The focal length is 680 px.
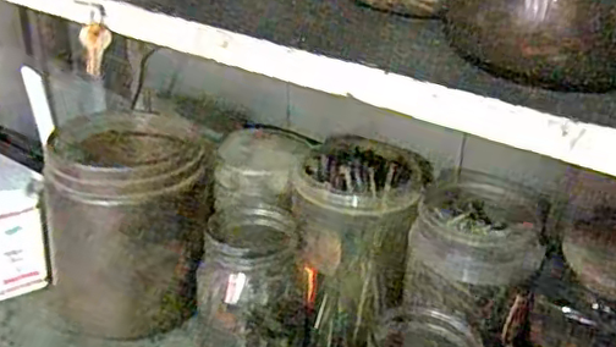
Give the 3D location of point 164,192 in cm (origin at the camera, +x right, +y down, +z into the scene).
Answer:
(-11.2, 1.4, 54.5)

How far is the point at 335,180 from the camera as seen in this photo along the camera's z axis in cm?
54.5

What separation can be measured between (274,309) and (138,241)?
0.125m

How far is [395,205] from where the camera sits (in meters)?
0.530

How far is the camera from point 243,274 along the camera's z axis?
0.505 metres

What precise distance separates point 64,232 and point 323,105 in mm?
244

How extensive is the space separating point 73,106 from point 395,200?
0.373 m

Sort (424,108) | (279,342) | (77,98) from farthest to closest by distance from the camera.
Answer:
(77,98) → (279,342) → (424,108)

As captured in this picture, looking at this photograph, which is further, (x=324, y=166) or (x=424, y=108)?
(x=324, y=166)

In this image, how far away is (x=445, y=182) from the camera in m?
0.544

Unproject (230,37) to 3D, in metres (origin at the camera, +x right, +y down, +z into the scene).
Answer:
(-0.033, -0.059, 0.294)

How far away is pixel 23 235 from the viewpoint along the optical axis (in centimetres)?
60.6

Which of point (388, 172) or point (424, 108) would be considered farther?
point (388, 172)

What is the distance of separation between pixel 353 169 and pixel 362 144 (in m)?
0.025

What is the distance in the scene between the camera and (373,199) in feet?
1.748

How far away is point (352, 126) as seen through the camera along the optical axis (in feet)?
2.026

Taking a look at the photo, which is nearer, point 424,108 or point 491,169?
point 424,108

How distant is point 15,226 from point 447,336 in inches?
15.10

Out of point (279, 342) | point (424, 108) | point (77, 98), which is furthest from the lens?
point (77, 98)

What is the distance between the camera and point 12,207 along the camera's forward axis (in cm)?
60.1

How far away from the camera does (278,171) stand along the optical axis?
22.28 inches

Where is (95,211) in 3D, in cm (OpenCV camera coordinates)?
(-16.3, 2.9, 54.1)

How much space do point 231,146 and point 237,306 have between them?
154mm
